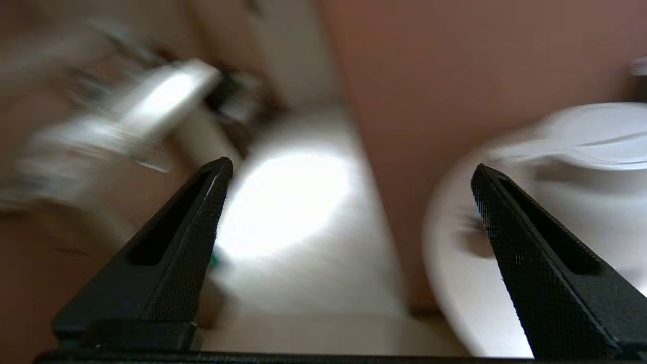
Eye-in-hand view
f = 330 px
What's the z-distance of the surface at column 396, row 341 from the camera? Answer: 1.24m
Can you tell if the surface at column 410, row 323 is closer to the camera than the surface at column 209, row 340? Return a boolean. Answer: True
What's the z-distance of the surface at column 382, row 315 from the camera? Answer: 1.34m
Depth to the surface at column 363, row 281, please. Answer: 1.51m
Which one is more distant from the lens: the surface at column 413, row 223 or the surface at column 384, row 330? Answer: The surface at column 384, row 330
I'm wondering how far the surface at column 384, row 330 is from the surface at column 363, row 281. Answer: 0.26m
Based on this photo, what's the distance between the surface at column 382, row 315 and the surface at column 410, row 323? Answer: 0.12m
